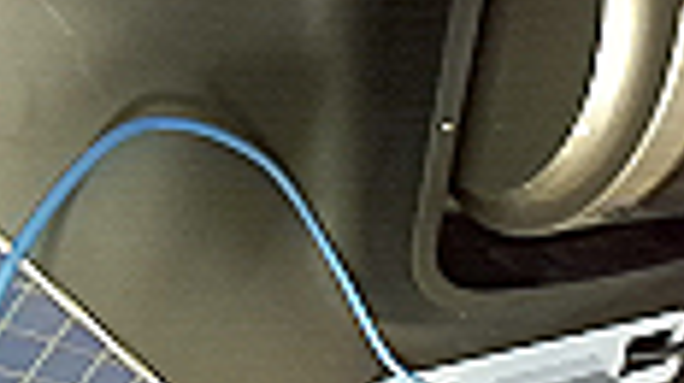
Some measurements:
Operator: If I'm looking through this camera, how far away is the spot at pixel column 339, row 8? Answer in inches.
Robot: About 7.1 in from the camera.
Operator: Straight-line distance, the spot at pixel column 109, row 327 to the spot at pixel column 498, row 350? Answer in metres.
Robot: Best guess: 0.186 m.
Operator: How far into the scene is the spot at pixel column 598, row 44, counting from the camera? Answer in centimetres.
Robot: The depth is 13.5 cm.
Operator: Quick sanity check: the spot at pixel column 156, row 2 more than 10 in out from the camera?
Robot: nope
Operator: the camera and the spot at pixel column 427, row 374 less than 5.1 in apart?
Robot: nope
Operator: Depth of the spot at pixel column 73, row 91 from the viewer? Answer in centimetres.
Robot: It's 16.4 cm away.
